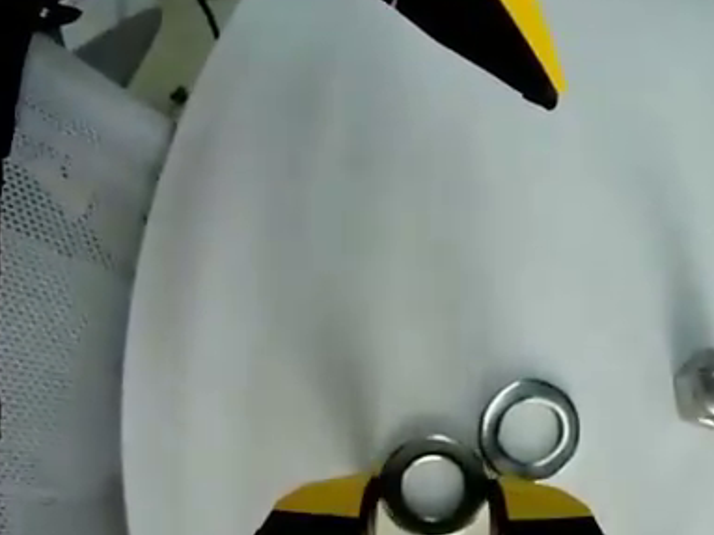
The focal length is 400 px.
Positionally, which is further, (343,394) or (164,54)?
(164,54)

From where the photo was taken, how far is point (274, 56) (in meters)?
0.201

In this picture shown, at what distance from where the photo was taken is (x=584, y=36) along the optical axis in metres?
0.180

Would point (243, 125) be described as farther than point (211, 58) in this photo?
No

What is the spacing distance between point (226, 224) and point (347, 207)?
52 millimetres

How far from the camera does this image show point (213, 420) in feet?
0.427

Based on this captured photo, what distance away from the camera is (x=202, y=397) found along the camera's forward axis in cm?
13.4

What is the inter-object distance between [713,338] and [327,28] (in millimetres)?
253

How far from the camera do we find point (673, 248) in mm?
125

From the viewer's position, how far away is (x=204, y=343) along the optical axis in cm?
14.2

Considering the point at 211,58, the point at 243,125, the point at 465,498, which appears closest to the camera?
the point at 465,498

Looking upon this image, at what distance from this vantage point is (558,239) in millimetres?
134

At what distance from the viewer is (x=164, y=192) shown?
174 millimetres

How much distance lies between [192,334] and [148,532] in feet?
0.281

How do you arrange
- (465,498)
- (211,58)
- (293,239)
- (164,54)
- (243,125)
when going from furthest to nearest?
(164,54), (211,58), (243,125), (293,239), (465,498)

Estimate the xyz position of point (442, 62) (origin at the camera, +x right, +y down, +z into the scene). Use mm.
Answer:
(40, -106, 179)

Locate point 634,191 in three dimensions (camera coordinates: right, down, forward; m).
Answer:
(0.117, -0.036, 0.137)

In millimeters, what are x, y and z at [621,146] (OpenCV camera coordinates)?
(119, -60, 147)

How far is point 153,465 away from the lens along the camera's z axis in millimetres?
127

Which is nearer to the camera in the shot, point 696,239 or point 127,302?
point 696,239

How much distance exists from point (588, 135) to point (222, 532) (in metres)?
0.223

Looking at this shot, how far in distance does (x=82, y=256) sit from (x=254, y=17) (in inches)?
7.31

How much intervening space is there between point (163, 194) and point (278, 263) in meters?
0.078
